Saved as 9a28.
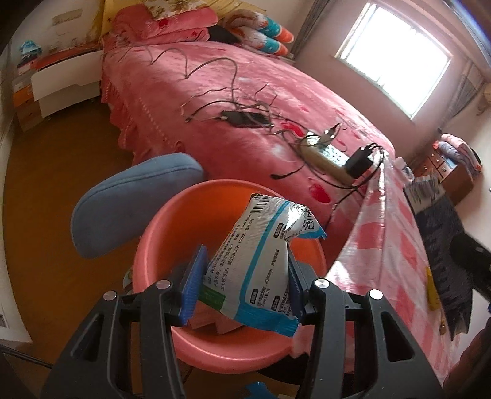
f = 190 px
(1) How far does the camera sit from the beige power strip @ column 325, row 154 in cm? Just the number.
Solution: 41
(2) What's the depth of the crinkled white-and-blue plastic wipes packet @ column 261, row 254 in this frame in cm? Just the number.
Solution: 10
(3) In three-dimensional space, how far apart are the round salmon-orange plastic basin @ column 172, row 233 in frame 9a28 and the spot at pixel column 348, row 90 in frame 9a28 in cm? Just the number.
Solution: 290
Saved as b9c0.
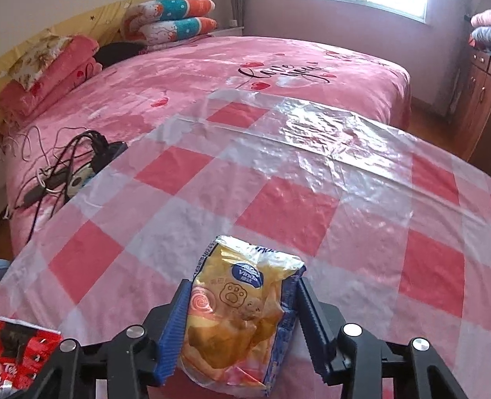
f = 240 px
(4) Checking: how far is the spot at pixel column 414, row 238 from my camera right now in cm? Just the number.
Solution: 14
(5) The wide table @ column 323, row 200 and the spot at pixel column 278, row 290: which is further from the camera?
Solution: wide table @ column 323, row 200
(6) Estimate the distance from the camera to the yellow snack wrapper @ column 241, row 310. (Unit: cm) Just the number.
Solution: 10
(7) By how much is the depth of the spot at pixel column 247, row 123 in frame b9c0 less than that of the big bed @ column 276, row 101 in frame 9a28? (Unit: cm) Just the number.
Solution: 35
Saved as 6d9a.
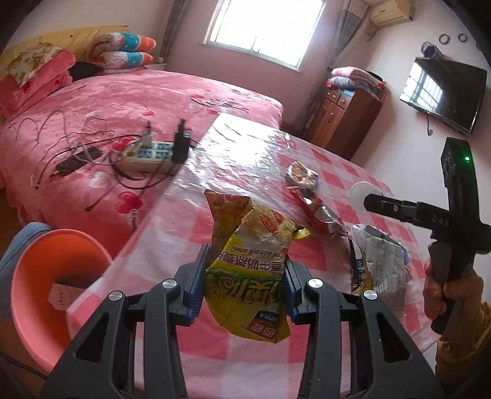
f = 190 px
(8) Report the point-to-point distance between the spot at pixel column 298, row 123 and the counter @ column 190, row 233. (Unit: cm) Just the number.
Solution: 270
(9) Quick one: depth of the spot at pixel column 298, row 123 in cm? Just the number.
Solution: 249
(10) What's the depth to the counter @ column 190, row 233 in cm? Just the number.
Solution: 20
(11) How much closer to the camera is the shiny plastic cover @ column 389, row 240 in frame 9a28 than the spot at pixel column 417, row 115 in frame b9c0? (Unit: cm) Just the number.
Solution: 142
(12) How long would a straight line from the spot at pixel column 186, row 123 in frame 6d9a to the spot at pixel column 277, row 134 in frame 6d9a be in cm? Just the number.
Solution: 34
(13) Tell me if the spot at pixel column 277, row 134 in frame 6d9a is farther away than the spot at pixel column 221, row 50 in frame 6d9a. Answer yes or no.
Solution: No.
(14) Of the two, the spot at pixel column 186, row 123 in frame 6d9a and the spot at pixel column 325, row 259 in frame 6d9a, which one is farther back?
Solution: spot at pixel column 186, row 123 in frame 6d9a
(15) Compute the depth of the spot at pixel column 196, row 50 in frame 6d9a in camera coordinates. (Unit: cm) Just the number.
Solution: 204
